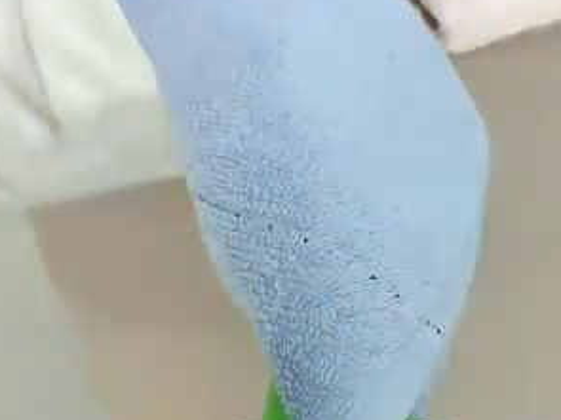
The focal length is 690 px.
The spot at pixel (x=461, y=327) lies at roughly 60.4 cm from the camera.
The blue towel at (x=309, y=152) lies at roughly 14.5 cm from the camera.
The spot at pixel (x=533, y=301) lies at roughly 59.1 cm from the camera.
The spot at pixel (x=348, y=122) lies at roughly 15.1 cm from the camera.
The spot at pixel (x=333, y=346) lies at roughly 12.8 cm from the camera.
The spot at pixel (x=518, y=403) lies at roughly 63.6 cm from the camera.
